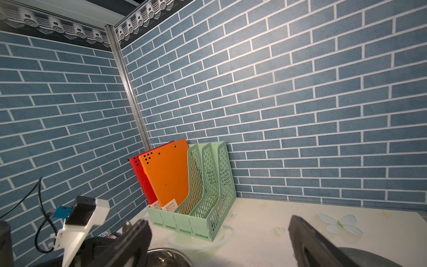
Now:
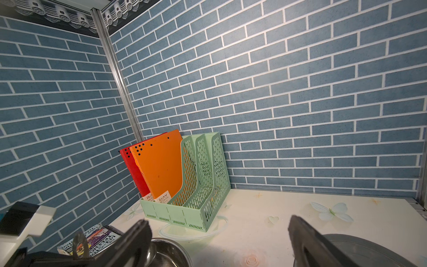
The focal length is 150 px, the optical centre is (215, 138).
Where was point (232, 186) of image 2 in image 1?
[238, 195]
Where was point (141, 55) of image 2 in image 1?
[150, 68]
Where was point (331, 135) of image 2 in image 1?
[338, 146]
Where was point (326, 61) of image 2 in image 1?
[331, 73]
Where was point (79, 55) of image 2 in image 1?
[93, 68]
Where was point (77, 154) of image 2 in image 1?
[89, 162]
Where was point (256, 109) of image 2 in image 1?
[262, 119]
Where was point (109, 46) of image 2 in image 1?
[121, 59]
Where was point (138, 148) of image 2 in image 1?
[146, 157]
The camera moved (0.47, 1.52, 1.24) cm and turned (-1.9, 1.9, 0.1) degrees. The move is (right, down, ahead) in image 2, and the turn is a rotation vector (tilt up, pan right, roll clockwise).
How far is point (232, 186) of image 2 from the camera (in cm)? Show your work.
Match in image 1: (238, 195)
Lens distortion: small
Corrected for the turn = (238, 195) rotated by (1.9, -1.9, -0.1) degrees = (233, 189)
Parallax in y = 189 - 186 = 3 px, too small to triangulate
Estimated depth ≈ 76.8 cm
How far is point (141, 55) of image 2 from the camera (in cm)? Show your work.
Match in image 1: (150, 68)
Lens distortion: small, but non-square pixels can throw off triangulation
Estimated depth ≈ 76.2 cm
